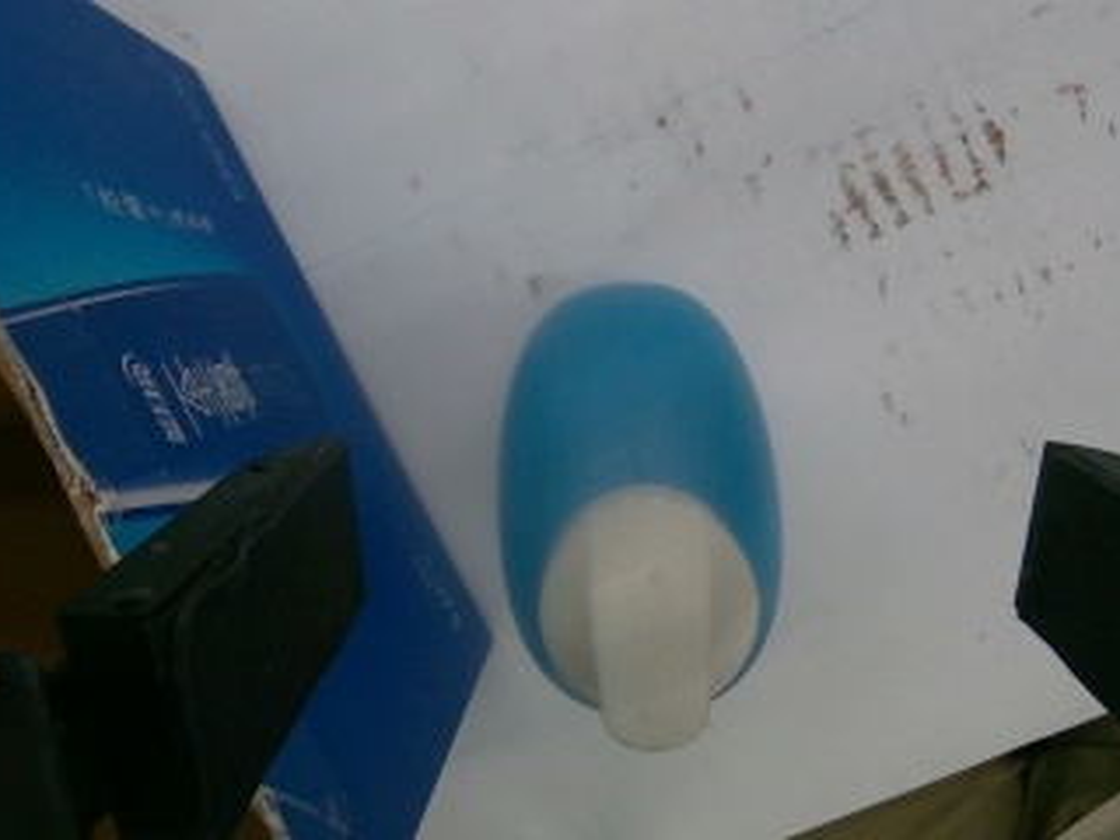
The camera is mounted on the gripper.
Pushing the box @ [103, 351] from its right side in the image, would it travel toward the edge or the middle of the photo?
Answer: the edge
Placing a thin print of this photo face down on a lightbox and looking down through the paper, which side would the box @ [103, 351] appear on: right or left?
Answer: right
